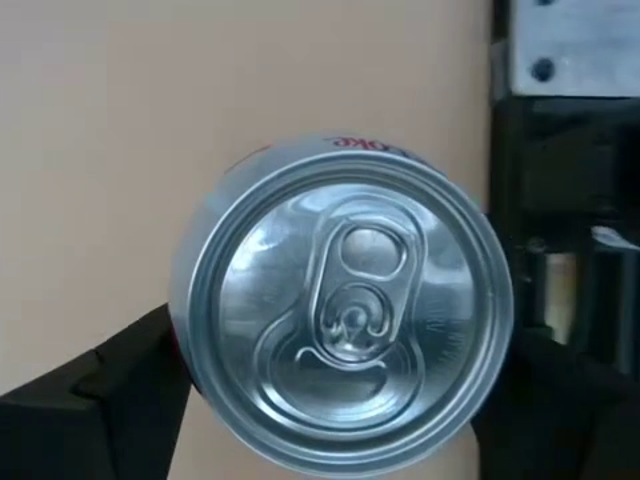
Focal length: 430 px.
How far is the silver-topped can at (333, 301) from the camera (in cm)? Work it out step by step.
Physical span: about 6.2 cm
Opposite edges: (200, 210), (480, 402)
Span in pixels = sqrt((480 - 200)^2 + (402 - 210)^2) = 340 px
Distance from the camera = focal length * physical span / span in pixels = 430 * 6.2 / 340 = 7.8 cm
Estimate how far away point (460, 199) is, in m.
0.07
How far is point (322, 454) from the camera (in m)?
0.08
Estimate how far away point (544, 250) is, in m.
0.18
